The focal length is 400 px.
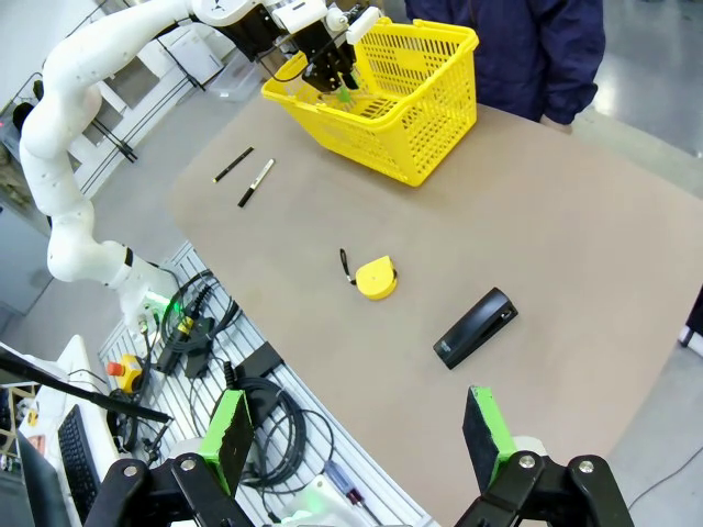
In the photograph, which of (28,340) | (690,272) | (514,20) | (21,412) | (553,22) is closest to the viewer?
(690,272)

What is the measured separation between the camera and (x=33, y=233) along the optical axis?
3068 millimetres

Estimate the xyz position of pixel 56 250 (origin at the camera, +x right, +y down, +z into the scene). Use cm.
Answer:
(-67.9, -4.9, 73.8)

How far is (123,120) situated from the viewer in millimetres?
3479

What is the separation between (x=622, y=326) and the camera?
1.395 feet

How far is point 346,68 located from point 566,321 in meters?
0.53

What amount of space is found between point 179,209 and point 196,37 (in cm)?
335.2

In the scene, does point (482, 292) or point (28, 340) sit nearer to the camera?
point (482, 292)

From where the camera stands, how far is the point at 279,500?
2.117ft

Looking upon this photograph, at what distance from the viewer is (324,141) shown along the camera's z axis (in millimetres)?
762

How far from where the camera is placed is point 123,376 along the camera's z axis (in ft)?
2.94

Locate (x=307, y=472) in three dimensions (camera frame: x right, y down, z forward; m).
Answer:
(-0.082, 0.365, 0.662)

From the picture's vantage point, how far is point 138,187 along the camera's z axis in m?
3.13

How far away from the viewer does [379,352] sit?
558 mm

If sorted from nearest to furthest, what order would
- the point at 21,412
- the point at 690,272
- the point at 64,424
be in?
the point at 690,272 → the point at 64,424 → the point at 21,412

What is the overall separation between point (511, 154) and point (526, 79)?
20.8 centimetres

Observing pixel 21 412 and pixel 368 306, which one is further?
pixel 21 412

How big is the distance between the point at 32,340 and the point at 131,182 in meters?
1.92

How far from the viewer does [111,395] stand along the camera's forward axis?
0.90 meters

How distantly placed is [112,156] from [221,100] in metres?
1.45

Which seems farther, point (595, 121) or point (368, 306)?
point (595, 121)

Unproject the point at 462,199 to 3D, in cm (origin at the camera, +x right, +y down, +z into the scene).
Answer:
(18.0, -11.8, 62.2)

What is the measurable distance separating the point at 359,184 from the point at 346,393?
0.39 metres
